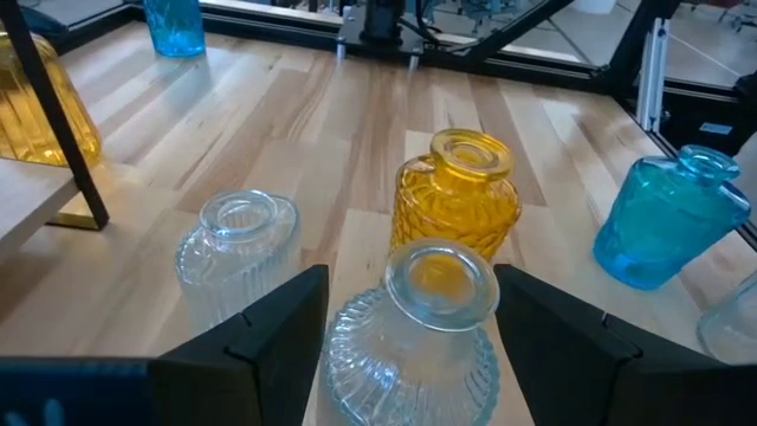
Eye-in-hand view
If a reach ended at the amber vase at pixel [455, 195] instead of the yellow vase at pixel [27, 136], which way must the arm go to fix it, left or right?
=> left
To reach the amber vase at pixel [455, 195] starting at the yellow vase at pixel [27, 136], which would be the wrong way to move in the image, left or right?
=> left
